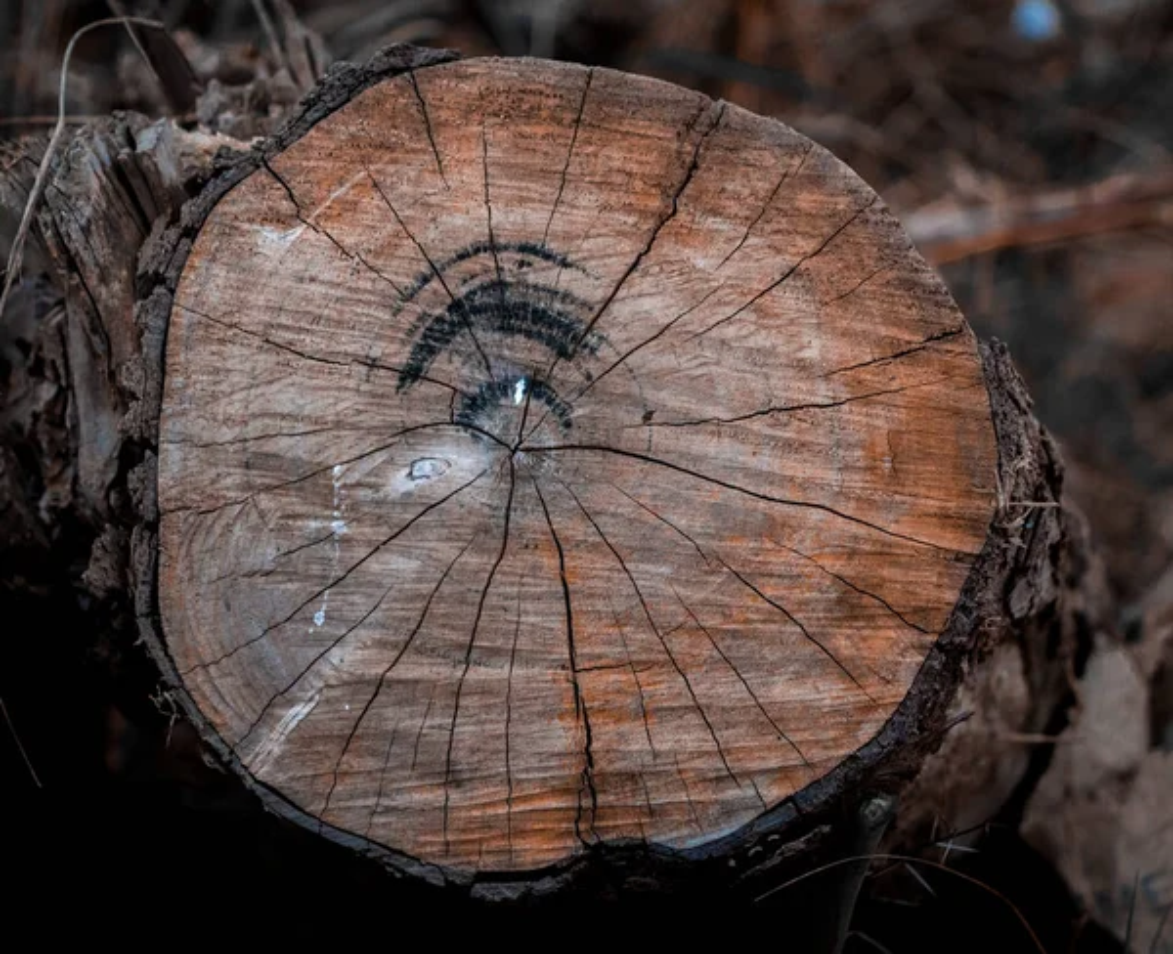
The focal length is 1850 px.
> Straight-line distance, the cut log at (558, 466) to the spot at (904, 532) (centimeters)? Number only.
12.4
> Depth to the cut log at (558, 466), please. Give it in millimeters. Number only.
643
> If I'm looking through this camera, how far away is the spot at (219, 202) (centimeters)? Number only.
66.7
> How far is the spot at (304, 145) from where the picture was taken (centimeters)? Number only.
66.9
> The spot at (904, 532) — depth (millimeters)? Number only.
649
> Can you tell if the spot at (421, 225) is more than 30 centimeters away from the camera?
Yes
